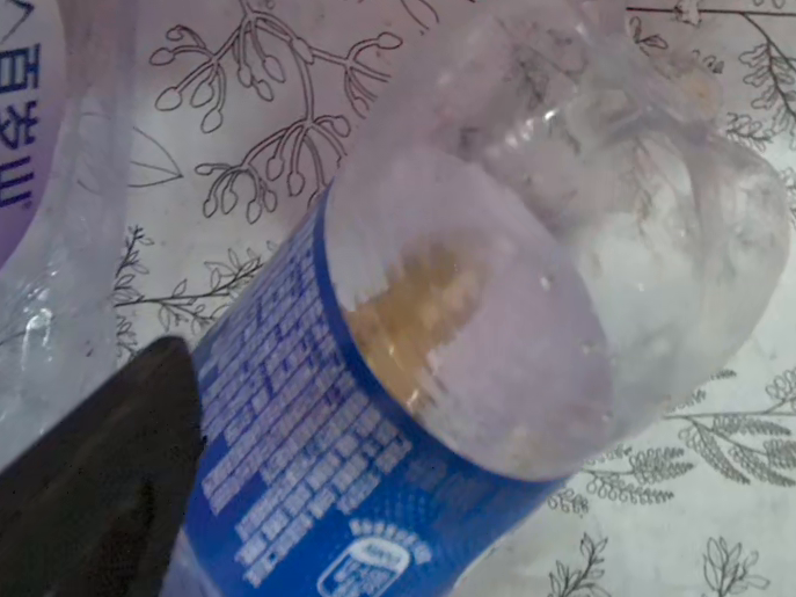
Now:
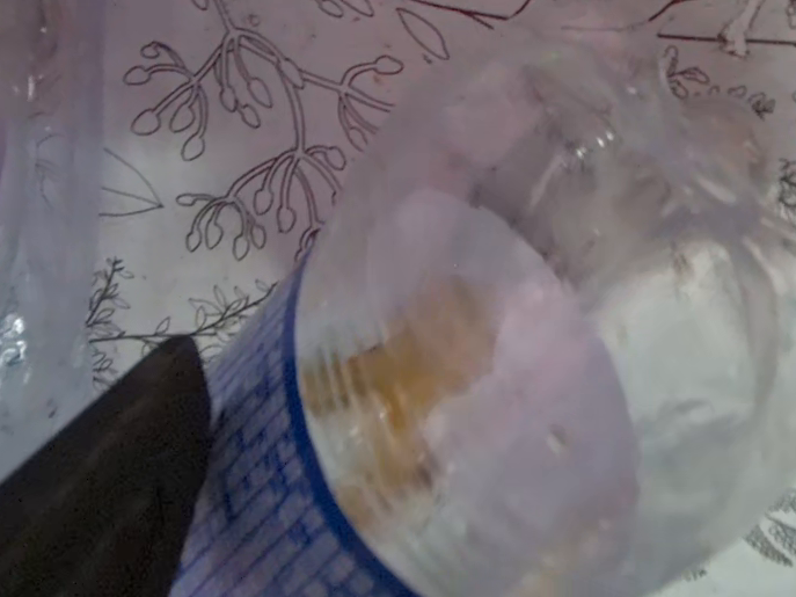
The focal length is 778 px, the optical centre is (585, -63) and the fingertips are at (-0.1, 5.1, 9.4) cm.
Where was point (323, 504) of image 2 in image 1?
[355, 369]
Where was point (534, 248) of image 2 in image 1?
[517, 195]
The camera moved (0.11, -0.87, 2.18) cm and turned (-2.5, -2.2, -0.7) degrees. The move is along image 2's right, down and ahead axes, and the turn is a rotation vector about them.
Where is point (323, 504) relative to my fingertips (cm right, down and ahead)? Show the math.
In image 1: (355, 369)
Lens distortion: small
Without the rotation = (355, 369) rotated by (2.5, 2.2, 0.7) degrees = (387, 319)
Disparity in y = 319 − 504 = -185 px
Pixels from centre = 319 − (-63) = 382 px
Depth = (focal length × move down − pixels from centre × move ahead) ÷ disparity = (778 × (-0.87) − 382 × 2.18) ÷ (-185) = (-676.86 − 832.76) ÷ (-185) = -1509.62 ÷ (-185) = 8.2 cm
Right of the camera ≈ -2.7 cm
Down from the camera ≈ 5.5 cm
From the fingertips = (right, down, depth) − fingertips = (-2.7, 5.5, 8.2) − (-0.1, 5.1, 9.4) = (-2.6, 0.4, -1.2) cm
If I closed now, would that point be between the fingertips? maybe
